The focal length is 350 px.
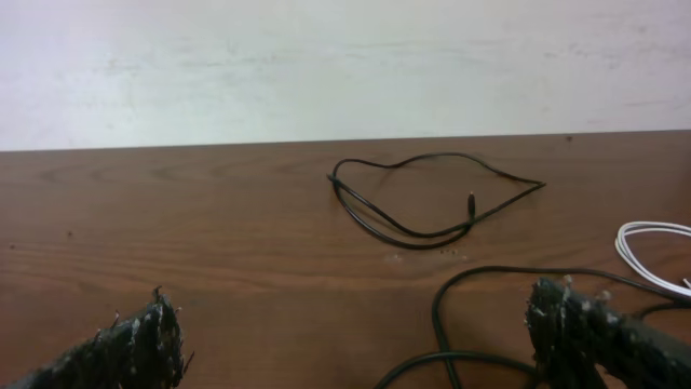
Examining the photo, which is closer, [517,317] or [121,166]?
[517,317]

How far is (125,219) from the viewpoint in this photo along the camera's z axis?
44.2cm

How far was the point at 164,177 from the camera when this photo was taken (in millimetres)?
535

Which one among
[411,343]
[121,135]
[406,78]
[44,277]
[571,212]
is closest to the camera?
[411,343]

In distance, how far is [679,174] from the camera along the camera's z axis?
45.8 cm

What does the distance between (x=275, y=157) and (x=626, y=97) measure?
0.563 m

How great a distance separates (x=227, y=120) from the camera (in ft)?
1.980

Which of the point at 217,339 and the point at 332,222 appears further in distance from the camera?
the point at 332,222

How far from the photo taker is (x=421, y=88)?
557mm

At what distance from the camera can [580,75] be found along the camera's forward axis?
0.533 m

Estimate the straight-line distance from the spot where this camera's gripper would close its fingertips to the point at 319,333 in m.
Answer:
0.206

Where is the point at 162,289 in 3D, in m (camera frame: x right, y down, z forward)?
(-0.173, 0.092, 0.335)

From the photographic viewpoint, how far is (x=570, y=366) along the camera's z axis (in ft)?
0.264

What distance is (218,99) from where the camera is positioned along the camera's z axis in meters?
0.586

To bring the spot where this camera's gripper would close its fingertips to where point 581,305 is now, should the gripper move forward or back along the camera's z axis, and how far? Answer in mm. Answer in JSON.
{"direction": "back", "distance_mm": 20}

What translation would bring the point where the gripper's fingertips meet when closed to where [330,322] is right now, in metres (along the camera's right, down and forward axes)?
(-0.009, 0.074, 0.198)

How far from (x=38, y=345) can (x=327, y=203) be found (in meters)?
0.305

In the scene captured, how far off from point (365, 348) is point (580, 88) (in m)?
0.528

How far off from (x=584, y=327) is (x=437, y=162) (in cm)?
47.3

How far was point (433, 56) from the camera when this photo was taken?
53.3 centimetres

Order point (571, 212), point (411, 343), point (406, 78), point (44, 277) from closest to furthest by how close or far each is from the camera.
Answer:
point (411, 343) < point (44, 277) < point (571, 212) < point (406, 78)

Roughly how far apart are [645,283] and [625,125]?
0.372 meters

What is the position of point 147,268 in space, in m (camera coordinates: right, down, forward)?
(-0.203, 0.078, 0.362)

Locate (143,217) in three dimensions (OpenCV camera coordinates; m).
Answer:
(-0.254, 0.032, 0.445)

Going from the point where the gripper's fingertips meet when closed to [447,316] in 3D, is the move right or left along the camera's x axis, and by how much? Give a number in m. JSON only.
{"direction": "right", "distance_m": 0.088}

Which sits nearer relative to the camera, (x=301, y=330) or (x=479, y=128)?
(x=301, y=330)

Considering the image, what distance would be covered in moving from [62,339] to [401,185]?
0.391 metres
